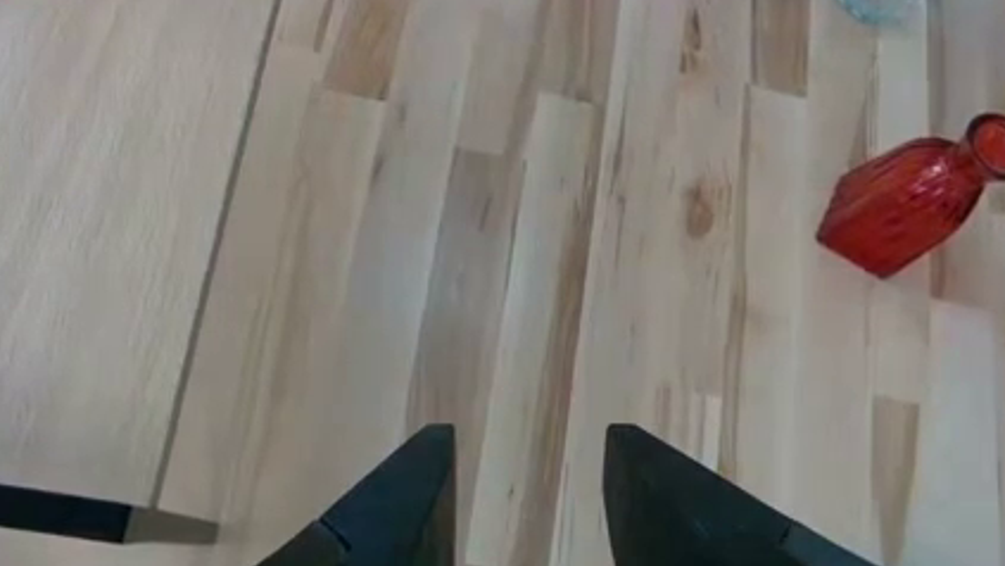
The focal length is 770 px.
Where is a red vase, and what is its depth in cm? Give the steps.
Pixel: (906, 198)
Endpoints: (897, 149), (952, 232)
Span in the image = sqrt((952 - 897)**2 + (232 - 149)**2) = 100 px
Physical span ~ 5.5 cm
Depth = focal length * physical span / span in the image = 770 * 5.5 / 100 = 42.4 cm
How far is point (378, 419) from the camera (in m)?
0.407
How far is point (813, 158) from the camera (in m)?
0.492
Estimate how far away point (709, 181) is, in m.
0.475
